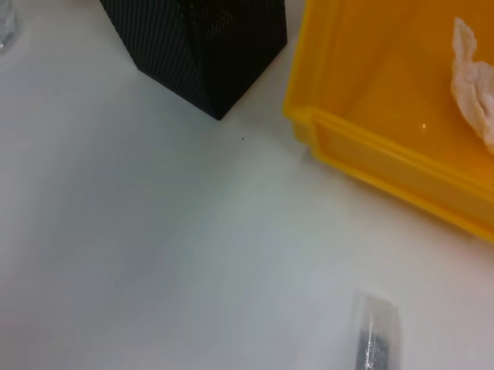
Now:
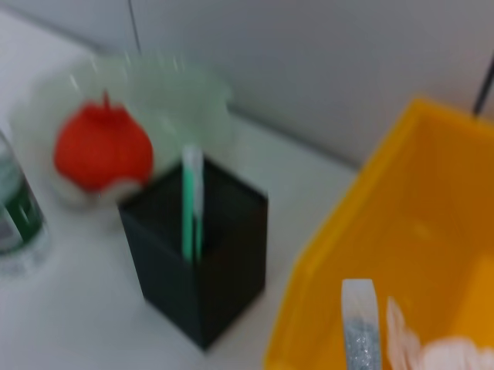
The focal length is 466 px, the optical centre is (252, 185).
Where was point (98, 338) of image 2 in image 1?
[94, 120]
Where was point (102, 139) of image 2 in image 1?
out of view
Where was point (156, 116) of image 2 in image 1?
out of view
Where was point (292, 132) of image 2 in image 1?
out of view
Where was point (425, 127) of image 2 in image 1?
out of view
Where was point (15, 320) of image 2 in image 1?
out of view
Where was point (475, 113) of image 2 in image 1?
out of view
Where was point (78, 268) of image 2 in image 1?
[55, 46]
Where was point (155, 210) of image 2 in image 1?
out of view
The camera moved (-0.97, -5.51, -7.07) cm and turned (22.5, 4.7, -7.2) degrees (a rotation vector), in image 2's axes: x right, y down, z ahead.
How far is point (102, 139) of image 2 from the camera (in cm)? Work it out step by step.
Same point in image 1: out of view, so can't triangulate
Depth ≈ 42.5 cm
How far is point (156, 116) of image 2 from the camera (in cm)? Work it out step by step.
Same point in image 1: out of view, so can't triangulate
Depth ≈ 53.4 cm
